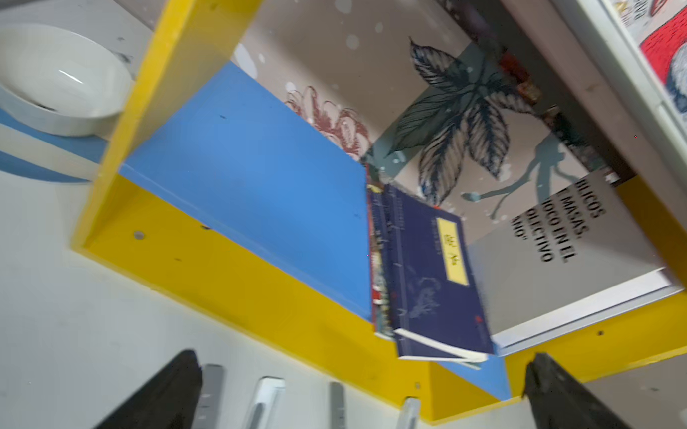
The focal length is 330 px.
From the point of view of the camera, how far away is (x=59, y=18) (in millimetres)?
457

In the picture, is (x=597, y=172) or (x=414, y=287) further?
(x=597, y=172)

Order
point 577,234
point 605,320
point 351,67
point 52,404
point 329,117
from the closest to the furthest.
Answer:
point 52,404
point 605,320
point 577,234
point 351,67
point 329,117

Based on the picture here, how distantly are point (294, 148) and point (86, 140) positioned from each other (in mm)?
236

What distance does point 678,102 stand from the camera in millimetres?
510

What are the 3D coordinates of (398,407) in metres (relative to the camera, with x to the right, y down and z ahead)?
(0.079, 0.252, 0.500)

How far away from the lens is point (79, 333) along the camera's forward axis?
0.325 m

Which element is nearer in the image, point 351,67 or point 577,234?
point 577,234

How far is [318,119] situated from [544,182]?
0.485m

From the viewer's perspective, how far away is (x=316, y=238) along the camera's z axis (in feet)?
1.159

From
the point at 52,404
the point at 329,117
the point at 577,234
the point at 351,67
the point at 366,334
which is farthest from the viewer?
the point at 329,117

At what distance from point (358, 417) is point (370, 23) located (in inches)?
21.50

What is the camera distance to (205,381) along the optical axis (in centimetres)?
36.8

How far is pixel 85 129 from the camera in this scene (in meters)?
0.360

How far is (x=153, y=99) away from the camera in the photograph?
0.230 metres

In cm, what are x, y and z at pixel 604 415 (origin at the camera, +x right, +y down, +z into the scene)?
(5.5, 3.9, 7.2)

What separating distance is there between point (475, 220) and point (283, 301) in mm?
507

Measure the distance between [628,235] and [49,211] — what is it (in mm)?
600

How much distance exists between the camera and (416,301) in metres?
0.365

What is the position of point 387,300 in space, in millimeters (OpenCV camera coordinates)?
(47, 83, 364)

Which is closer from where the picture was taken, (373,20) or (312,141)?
(312,141)

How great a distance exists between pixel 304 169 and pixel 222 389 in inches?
9.09

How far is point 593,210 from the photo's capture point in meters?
0.400
